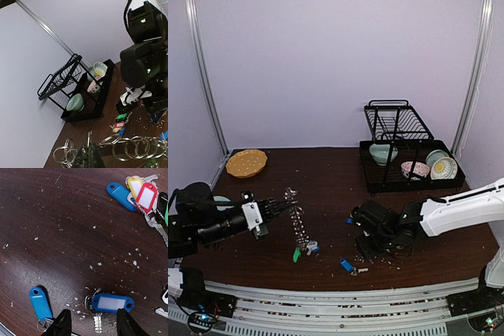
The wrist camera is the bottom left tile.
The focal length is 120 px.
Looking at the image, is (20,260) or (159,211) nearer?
(159,211)

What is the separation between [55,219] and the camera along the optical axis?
0.453ft

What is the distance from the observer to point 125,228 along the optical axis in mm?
128

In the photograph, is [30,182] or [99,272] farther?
[30,182]

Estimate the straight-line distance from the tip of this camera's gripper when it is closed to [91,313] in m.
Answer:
0.038

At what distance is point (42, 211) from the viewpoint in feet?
0.464

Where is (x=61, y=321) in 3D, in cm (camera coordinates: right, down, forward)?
(-1.7, 4.9, 7.4)

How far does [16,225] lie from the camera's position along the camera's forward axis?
145 mm

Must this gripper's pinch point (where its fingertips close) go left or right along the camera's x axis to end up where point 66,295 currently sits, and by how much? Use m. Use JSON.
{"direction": "left", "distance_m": 0.028}

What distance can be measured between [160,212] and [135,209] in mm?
30

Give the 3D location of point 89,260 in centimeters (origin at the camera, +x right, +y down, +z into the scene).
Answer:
(0.6, 0.9, 13.0)

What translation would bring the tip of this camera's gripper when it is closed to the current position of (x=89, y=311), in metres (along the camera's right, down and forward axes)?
(-0.002, 0.015, 0.034)

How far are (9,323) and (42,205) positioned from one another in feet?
0.598

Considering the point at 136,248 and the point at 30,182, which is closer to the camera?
the point at 136,248

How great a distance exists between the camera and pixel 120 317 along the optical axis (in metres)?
0.085

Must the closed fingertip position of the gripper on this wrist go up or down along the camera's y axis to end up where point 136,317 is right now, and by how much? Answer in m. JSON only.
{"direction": "down", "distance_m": 0.026}

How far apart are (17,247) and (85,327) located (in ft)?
0.438

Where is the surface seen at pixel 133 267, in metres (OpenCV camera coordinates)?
(0.056, 0.017, 0.124)

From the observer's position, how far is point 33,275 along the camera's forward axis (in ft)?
0.448

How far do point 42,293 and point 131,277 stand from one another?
10.4cm

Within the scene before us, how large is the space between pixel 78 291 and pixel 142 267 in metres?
0.078

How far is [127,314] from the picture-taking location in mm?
76

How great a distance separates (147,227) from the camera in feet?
0.411

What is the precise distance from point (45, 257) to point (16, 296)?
72 millimetres

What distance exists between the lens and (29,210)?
0.472ft
